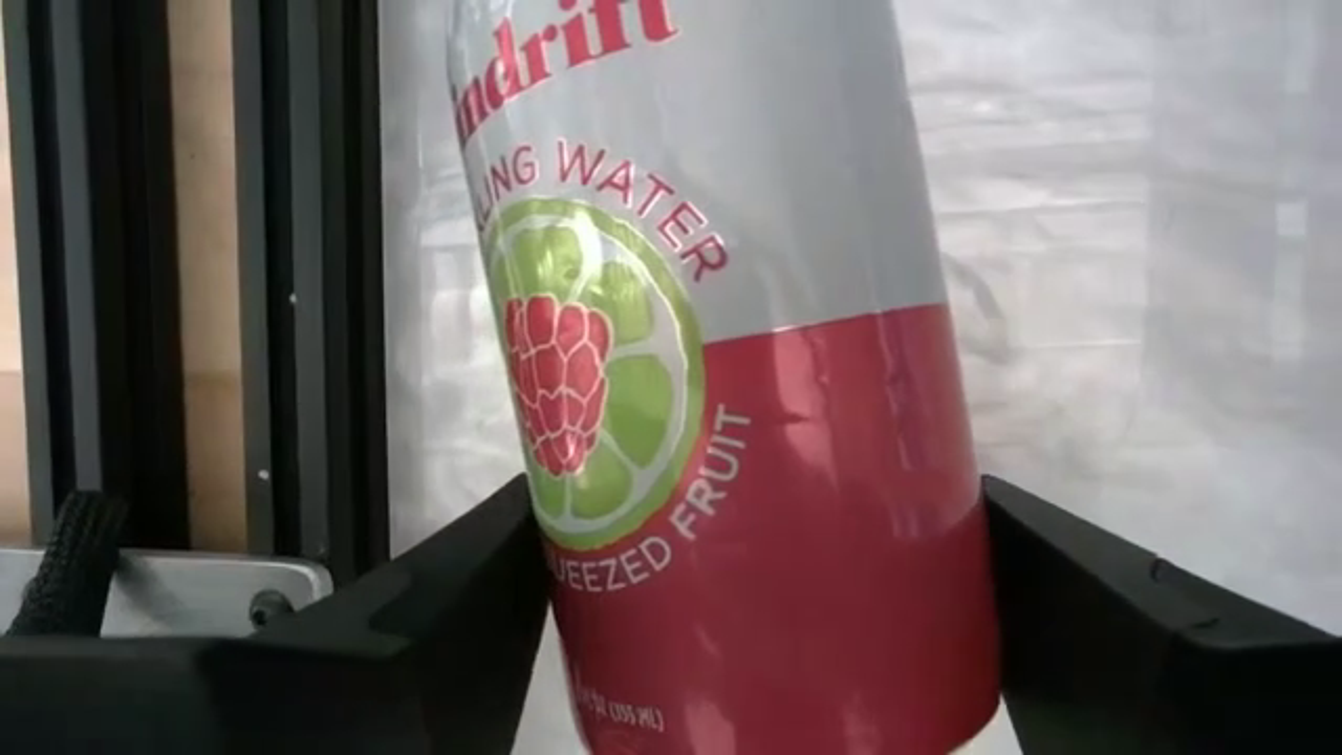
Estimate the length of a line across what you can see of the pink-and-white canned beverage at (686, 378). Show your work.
Actual span ≈ 5.3 cm
Edges: (517, 410), (950, 330)
Apparent span = √((950 - 517)² + (410 - 330)²) = 440 px
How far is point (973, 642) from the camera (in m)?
0.079
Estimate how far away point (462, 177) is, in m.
0.144
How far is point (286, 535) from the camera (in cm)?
14.6
